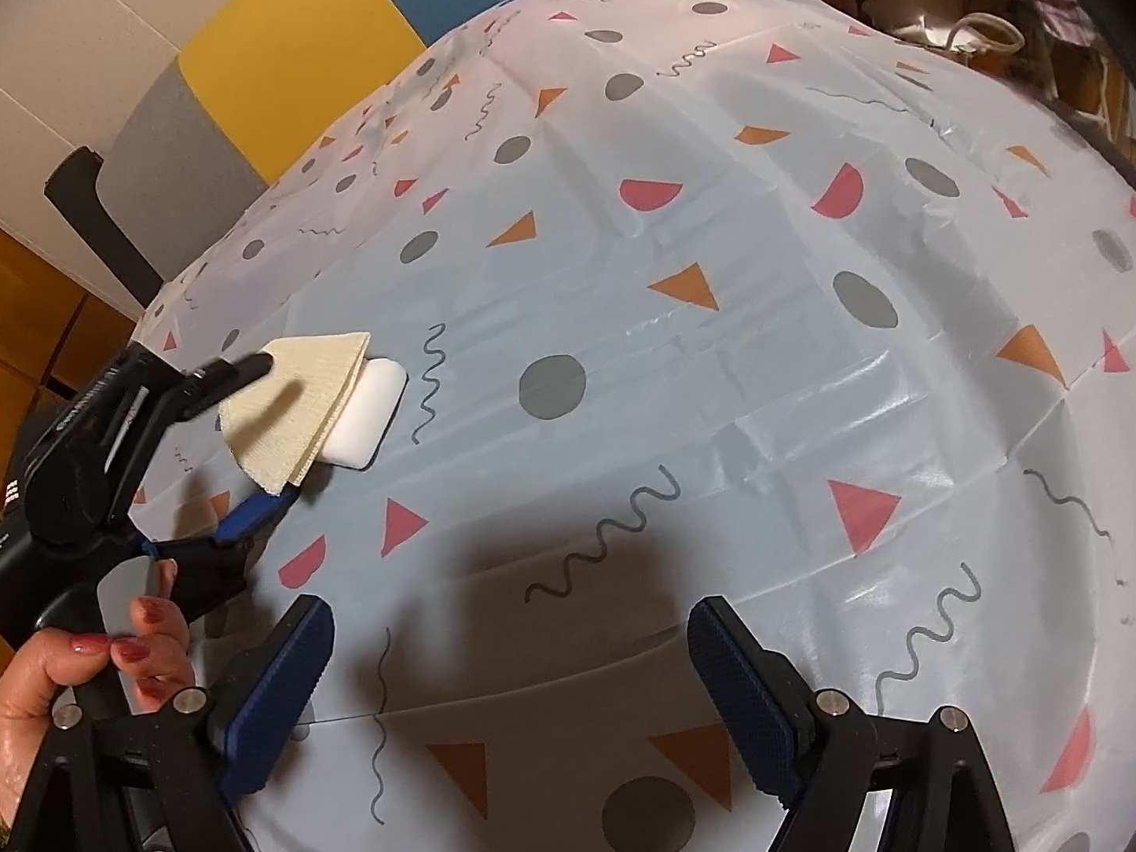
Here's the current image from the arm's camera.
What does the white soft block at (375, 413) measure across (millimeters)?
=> I'd say 25 millimeters.
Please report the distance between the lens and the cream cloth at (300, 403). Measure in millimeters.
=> Looks like 231 millimeters.
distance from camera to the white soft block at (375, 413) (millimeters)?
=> Close to 231 millimeters.
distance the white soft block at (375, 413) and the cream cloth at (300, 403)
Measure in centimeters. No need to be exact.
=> Looks like 4 centimeters.
